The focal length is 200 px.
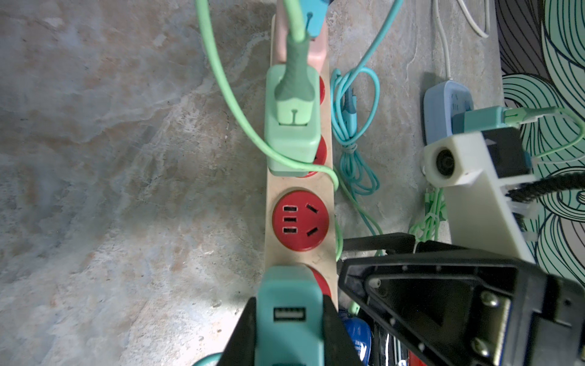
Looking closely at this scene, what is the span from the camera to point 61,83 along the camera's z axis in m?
0.121

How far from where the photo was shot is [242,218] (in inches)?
6.72

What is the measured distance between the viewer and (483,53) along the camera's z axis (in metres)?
0.412

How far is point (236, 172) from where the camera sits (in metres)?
0.169

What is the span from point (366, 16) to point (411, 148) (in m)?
0.166

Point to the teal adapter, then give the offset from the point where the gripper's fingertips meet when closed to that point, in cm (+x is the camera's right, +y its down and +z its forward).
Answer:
[290, 295], offset (0.1, -0.9, -1.2)

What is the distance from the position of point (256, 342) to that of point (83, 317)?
0.122 metres

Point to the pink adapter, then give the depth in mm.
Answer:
(318, 54), 126 mm

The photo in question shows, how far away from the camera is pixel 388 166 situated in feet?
0.855

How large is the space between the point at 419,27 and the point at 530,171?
0.273m

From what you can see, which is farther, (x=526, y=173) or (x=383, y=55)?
(x=383, y=55)

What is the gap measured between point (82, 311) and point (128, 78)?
140 mm

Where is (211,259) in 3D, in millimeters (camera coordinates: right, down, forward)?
(-60, 53, 158)

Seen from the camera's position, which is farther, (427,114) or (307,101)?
(427,114)

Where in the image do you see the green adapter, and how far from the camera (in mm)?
[293, 127], 101 mm

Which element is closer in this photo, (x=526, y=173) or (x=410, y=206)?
(x=526, y=173)

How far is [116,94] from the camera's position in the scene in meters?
0.133

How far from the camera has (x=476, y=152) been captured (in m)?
0.136

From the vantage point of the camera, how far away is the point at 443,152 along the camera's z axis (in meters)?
0.153

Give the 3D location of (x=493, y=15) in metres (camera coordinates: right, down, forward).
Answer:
(0.438, -0.343, 0.437)
